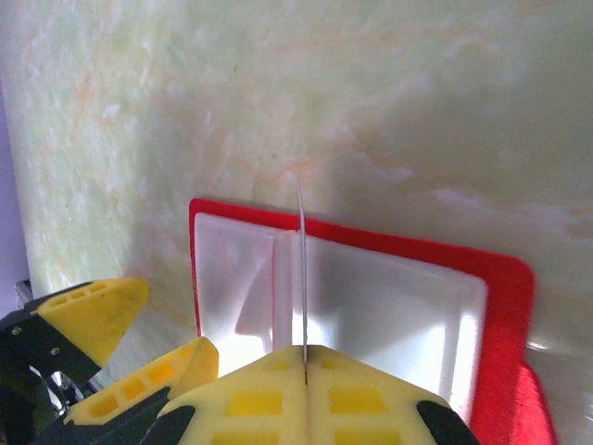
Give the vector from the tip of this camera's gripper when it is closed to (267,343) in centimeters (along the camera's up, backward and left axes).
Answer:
(-2.2, -8.2, 1.7)

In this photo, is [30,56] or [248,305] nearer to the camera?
[248,305]

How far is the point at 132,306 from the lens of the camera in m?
0.247

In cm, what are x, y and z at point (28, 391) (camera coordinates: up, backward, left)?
(-8.6, -18.2, 13.8)

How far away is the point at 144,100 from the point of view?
214mm

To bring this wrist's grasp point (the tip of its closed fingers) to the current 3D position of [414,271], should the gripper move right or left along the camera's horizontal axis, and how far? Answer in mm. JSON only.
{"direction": "right", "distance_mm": 36}

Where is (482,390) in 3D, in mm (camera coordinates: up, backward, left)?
(-51, -108, -56)

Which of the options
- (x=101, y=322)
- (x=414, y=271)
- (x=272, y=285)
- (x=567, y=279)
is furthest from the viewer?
(x=101, y=322)

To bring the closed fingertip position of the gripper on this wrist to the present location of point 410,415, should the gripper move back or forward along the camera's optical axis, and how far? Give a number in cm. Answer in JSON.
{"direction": "back", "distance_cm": 3.4}

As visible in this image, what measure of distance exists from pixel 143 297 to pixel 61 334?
0.168 feet

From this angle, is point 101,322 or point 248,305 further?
point 101,322

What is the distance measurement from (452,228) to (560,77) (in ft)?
0.152

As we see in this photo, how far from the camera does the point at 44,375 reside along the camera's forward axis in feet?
0.718

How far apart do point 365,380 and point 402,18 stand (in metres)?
0.102

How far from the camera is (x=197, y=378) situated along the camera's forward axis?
0.521 feet

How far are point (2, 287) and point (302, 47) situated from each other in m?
0.644

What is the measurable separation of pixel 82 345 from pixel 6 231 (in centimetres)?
42.8

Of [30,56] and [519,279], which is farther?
[30,56]

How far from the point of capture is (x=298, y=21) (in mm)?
133

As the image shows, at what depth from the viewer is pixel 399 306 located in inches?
4.92

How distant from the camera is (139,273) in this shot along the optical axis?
0.849 feet

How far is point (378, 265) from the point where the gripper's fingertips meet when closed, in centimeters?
4.9

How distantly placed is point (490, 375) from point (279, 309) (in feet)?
0.290

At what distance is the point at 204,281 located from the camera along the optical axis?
0.203 m

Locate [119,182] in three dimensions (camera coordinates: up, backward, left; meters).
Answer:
(0.029, -0.254, 0.127)

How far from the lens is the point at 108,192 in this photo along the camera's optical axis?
0.888ft

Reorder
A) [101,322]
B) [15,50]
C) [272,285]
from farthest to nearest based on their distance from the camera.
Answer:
1. [15,50]
2. [101,322]
3. [272,285]
